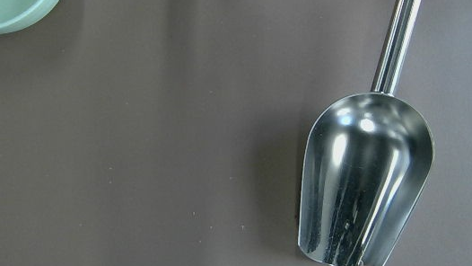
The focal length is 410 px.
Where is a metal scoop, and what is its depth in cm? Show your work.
Location: (368, 158)
Endpoints: (329, 106), (431, 140)
Size in the image = sqrt((431 - 329)^2 + (140 - 106)^2) = 108 px
Actual size: about 8.1 cm
Depth = focal length * actual size / size in the image = 410 * 8.1 / 108 = 30.8 cm
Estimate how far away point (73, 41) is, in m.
0.38
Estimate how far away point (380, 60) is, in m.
0.33
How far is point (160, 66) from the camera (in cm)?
37.3
